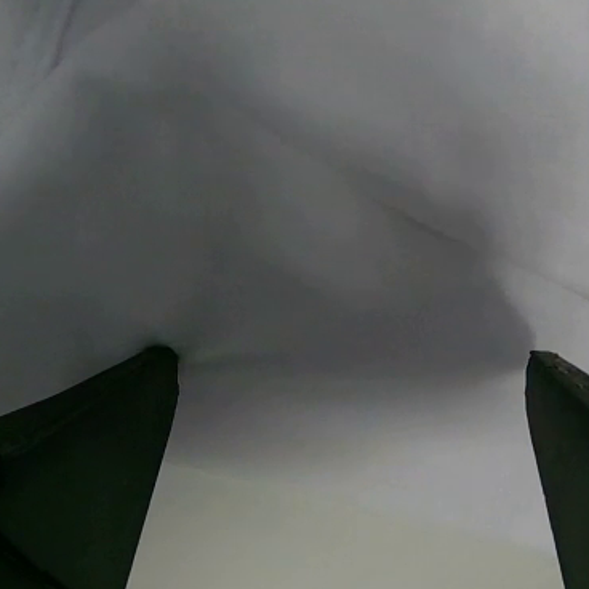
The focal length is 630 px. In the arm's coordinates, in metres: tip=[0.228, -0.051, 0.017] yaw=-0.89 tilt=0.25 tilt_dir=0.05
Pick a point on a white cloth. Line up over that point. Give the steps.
White cloth: pixel (348, 151)
Where the gripper would land: (344, 344)
Offset right in the image ≈ 0.002 m
Offset up in the image ≈ 0.052 m
Image right, in the arm's axes = (cos(yaw), sin(yaw)) = (cos(-0.89), sin(-0.89)) = (0.629, -0.777)
Image up, in the arm's axes = (-sin(yaw), cos(yaw)) = (0.777, 0.629)
Move = offset right * image right + offset up * image up = 0.002 * (0.629, -0.777) + 0.052 * (0.777, 0.629) = (0.042, 0.031) m
Goal = tip + move = (0.228, -0.051) + (0.042, 0.031) = (0.270, -0.020) m
Distance to move = sqrt(0.042^2 + 0.031^2) = 0.052 m
Lined up before moving (within 0.02 m)? 0.052 >= 0.02, so no
